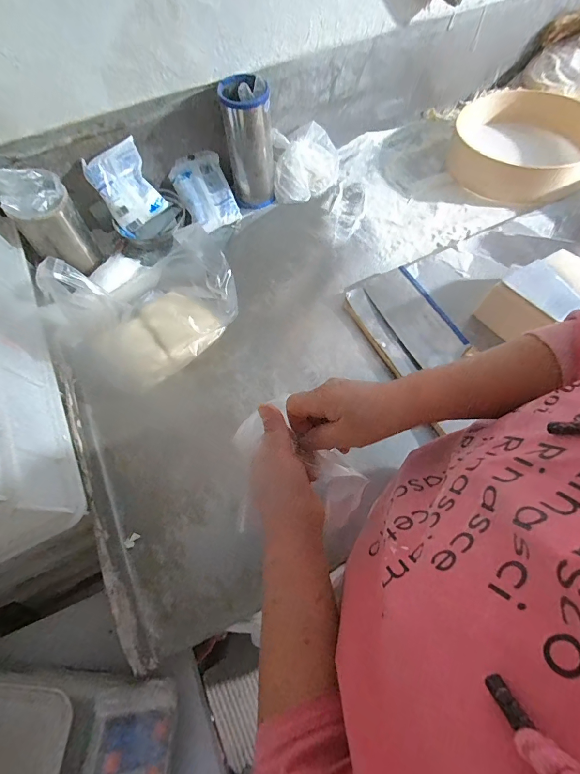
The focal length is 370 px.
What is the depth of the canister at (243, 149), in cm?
72.7
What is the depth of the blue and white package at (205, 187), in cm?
76.6
